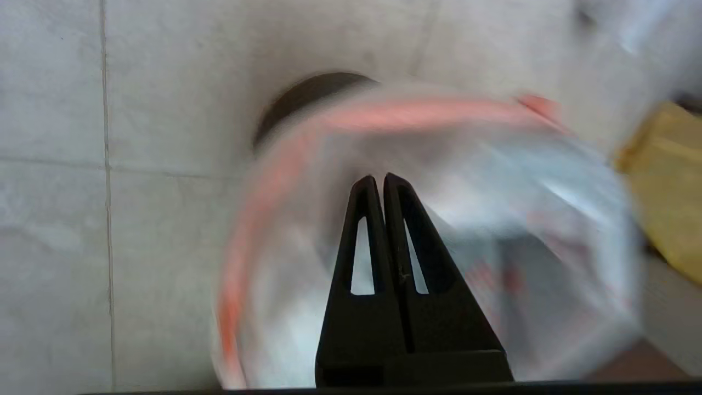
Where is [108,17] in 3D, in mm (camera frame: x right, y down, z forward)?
(-210, -159, 306)

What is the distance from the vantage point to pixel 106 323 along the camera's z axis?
0.457 metres

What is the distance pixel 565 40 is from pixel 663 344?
0.557 metres

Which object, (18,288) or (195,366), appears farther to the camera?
(195,366)

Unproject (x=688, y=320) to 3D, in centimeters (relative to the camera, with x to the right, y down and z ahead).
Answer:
(54.9, 19.3, 57.3)

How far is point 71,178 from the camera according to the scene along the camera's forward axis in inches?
13.98

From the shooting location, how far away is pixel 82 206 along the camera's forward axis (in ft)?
1.217

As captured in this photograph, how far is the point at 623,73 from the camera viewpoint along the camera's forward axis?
1.895ft

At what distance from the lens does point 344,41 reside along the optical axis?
0.386 meters

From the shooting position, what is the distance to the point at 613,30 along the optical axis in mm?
432

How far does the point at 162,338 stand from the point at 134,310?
72 mm

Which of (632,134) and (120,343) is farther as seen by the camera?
(632,134)

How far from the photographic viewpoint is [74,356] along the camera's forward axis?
468mm

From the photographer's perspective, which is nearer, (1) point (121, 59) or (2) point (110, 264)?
(1) point (121, 59)

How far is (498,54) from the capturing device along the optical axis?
465 millimetres

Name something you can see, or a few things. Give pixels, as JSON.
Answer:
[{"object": "bin", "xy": [307, 97]}]

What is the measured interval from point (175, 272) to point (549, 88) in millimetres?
592

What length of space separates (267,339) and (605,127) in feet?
2.345
